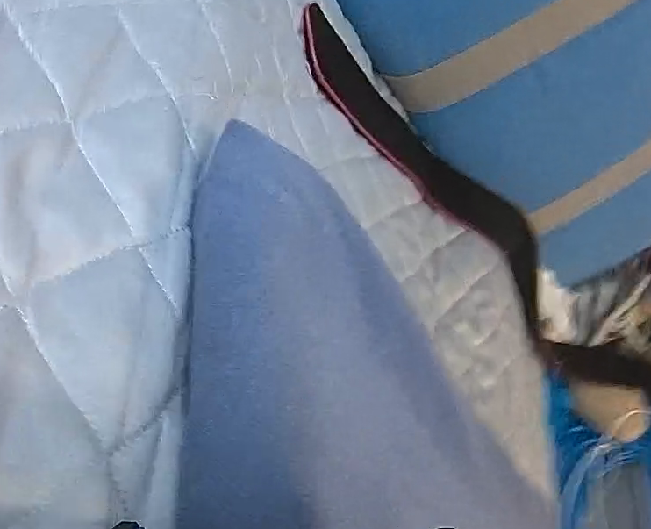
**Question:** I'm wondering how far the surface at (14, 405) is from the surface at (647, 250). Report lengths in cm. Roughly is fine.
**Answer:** 79 cm.

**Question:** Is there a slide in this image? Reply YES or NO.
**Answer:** NO.

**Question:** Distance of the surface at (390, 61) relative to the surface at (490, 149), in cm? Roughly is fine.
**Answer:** 13 cm.

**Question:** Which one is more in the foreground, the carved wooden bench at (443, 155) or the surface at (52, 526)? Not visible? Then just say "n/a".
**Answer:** n/a

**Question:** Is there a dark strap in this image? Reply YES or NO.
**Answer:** YES.

